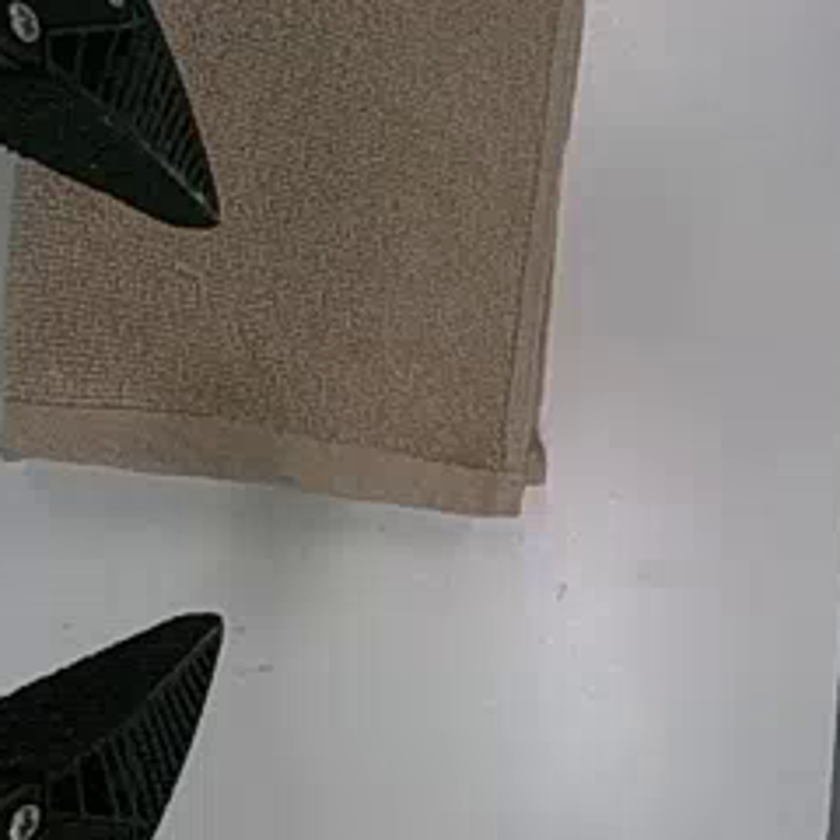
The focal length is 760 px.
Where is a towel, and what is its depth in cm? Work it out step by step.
Location: (302, 348)
Endpoints: (17, 214), (554, 260)
Apparent span = √((554 - 17)² + (260 - 214)²) = 539 px
Physical span ≈ 16.5 cm
Depth = focal length · physical span / apparent span = 760 · 16.5 / 539 = 23.3 cm
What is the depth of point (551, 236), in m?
0.280
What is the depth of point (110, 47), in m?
0.131
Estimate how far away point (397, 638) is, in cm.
26.2
